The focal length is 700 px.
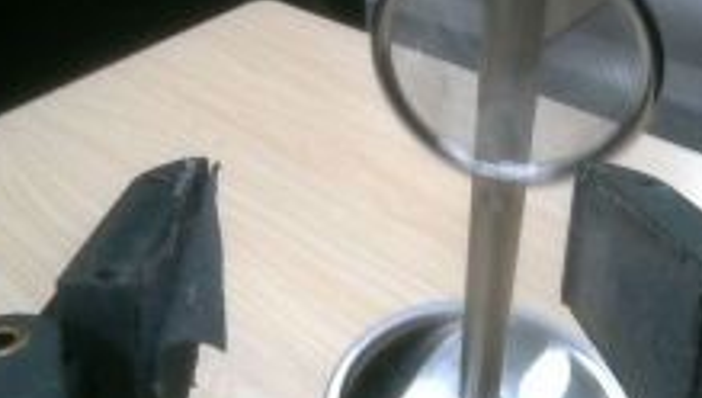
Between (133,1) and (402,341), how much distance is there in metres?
1.101

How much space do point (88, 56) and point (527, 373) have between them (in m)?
1.107

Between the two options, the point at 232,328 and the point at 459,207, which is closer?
the point at 232,328

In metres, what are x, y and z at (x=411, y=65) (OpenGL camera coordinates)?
(0.018, 0.041, -0.211)

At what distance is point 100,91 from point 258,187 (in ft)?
0.692

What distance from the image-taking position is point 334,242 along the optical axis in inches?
17.52

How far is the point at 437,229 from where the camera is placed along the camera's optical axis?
44.9 cm

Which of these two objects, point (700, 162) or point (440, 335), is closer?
point (440, 335)

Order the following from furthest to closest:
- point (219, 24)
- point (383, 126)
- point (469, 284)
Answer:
point (219, 24) > point (383, 126) > point (469, 284)

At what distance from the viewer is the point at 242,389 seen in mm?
366

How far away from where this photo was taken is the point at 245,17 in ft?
2.288

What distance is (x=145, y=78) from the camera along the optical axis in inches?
24.32

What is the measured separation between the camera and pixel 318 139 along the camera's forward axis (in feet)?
1.740

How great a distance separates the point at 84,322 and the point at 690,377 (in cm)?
6.4

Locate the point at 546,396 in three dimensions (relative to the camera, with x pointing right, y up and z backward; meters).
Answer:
(0.094, -0.095, -0.347)

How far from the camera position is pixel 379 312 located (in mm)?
400

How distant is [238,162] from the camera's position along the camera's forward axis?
20.28 inches
